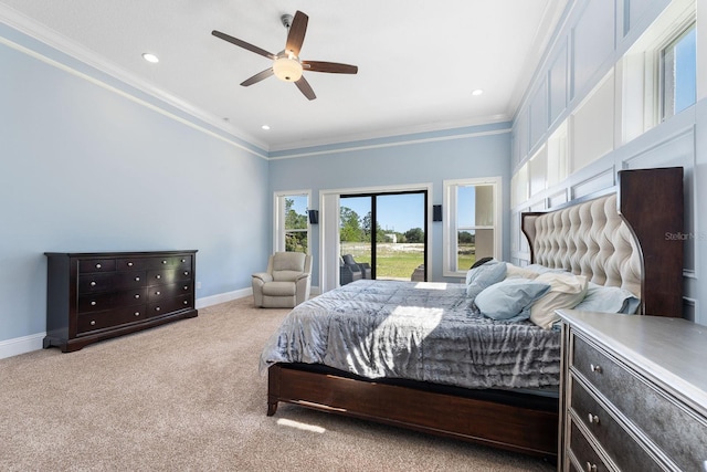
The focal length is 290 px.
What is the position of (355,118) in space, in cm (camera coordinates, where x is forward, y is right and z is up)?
(493, 3, 196)

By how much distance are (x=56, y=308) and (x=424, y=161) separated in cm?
523

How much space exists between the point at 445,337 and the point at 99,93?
14.8ft

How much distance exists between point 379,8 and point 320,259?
4330 mm

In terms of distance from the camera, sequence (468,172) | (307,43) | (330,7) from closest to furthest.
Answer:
(330,7) → (307,43) → (468,172)

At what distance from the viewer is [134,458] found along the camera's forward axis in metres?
1.53

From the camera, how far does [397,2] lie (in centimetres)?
255

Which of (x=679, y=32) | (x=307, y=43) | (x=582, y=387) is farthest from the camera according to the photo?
(x=307, y=43)

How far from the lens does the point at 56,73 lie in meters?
3.09

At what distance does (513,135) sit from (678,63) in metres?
3.38

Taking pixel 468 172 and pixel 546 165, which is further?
pixel 468 172

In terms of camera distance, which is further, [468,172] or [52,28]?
[468,172]

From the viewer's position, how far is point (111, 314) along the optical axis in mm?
3219

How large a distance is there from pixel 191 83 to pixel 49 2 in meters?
1.41

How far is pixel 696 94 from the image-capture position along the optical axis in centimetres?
114

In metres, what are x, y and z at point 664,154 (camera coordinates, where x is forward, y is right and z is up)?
(1.32, 1.39, 0.37)

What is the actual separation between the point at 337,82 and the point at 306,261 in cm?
294

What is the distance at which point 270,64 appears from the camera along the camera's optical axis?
3.45m

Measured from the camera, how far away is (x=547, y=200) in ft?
9.44

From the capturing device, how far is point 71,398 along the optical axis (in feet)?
6.79

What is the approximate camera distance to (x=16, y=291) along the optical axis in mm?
2826

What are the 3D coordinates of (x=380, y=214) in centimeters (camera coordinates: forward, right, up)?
(584, 54, 42)

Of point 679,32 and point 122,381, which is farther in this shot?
point 122,381
